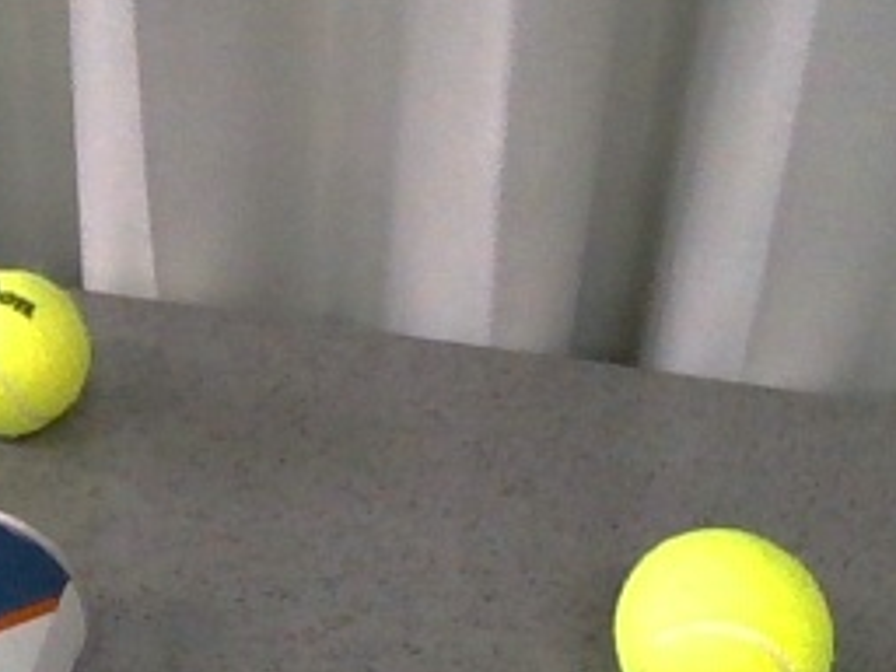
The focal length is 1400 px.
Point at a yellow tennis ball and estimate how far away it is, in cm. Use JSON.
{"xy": [8, 341], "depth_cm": 56.0}
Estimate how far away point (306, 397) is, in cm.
62.9
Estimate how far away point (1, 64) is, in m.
0.69
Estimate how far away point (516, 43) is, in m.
0.58
